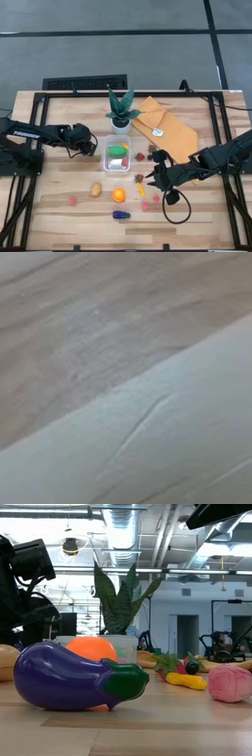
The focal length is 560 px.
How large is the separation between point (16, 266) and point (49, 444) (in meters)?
0.04

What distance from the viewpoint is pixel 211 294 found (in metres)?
0.12

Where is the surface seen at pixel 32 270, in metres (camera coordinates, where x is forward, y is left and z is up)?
(0.122, 0.018, 0.021)

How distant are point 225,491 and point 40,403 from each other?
0.04 meters

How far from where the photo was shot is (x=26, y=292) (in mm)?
121

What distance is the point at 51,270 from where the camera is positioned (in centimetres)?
12.2

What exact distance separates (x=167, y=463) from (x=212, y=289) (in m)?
0.04

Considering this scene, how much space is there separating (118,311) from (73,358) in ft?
0.04

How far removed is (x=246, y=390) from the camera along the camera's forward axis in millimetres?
116

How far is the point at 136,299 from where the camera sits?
0.395 ft

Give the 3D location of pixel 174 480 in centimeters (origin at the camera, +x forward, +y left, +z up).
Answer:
(11.3, -1.0, -2.1)

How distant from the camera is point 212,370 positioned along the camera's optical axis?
0.12 m

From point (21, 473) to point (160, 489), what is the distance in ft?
0.09

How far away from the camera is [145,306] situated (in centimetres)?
12.0

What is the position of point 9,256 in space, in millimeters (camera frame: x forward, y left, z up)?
(123, 22, 24)

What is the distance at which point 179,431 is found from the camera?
0.377 ft

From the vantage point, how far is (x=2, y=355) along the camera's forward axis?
4.70 inches
